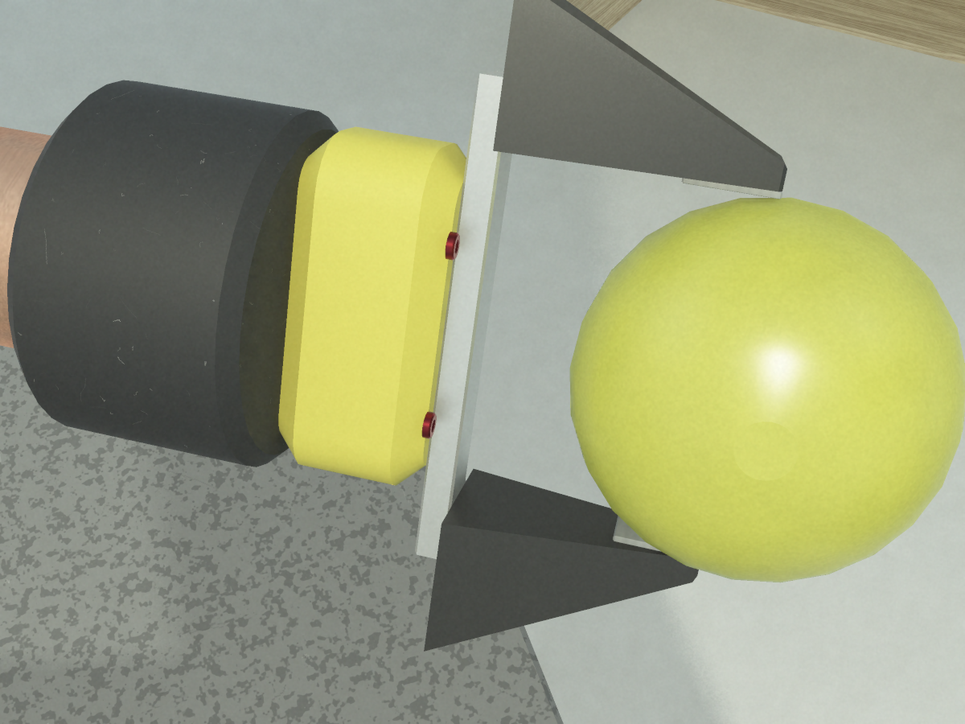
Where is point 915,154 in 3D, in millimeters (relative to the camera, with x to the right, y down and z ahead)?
(664, -317, 1707)

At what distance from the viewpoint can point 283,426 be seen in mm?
212

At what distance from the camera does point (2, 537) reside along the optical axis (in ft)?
1.131

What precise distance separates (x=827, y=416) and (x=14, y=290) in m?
0.135

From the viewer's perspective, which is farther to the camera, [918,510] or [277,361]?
[277,361]

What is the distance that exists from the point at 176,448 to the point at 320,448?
0.027m

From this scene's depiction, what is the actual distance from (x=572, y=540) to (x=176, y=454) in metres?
0.192

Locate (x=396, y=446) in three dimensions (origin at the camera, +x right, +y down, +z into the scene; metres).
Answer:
(-0.016, 0.015, 0.205)

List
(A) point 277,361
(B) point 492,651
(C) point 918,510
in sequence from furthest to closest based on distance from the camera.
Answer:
(B) point 492,651 > (A) point 277,361 > (C) point 918,510

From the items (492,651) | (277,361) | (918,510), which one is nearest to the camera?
(918,510)

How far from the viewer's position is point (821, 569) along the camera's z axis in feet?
0.599

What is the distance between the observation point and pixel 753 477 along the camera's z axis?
0.558 ft

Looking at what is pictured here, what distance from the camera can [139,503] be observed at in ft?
1.154

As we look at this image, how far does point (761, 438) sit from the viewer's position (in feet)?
0.551

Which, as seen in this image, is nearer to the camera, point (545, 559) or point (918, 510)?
point (918, 510)

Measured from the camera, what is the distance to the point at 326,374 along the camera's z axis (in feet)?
0.666

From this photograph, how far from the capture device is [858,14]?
1865 mm

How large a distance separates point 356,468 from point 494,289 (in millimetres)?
1348

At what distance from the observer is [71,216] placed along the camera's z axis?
0.187 metres

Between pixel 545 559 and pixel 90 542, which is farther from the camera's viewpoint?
pixel 90 542

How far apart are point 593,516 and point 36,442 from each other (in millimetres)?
221

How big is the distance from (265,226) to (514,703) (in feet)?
0.604

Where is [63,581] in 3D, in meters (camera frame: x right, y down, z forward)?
(-0.127, 0.066, 0.337)
